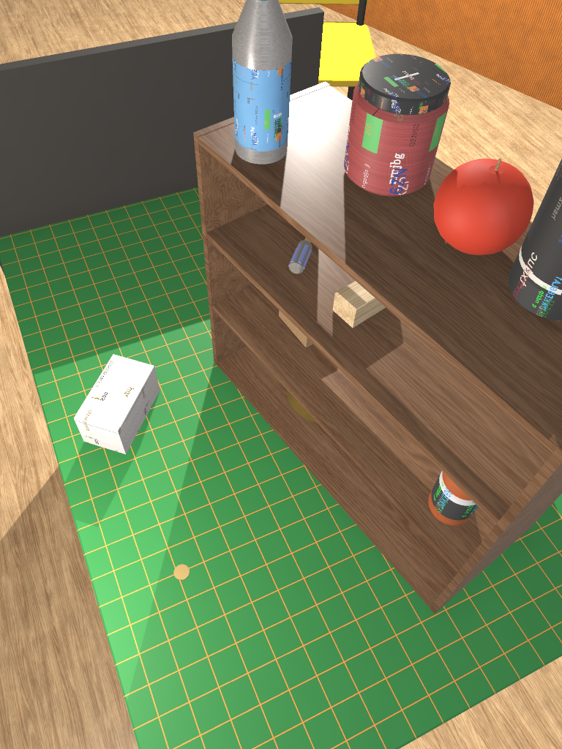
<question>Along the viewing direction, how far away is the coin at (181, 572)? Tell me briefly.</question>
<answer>783 mm from the camera.</answer>
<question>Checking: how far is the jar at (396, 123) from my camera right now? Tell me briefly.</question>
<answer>That's 539 mm.</answer>
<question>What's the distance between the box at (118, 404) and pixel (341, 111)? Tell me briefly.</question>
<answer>Around 476 mm, point to point.</answer>
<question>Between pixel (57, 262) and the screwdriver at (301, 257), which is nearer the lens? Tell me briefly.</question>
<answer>The screwdriver at (301, 257) is nearer.</answer>
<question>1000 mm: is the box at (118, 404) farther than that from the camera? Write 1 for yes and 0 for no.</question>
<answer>0</answer>
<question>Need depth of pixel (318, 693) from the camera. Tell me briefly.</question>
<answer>708 mm, roughly.</answer>
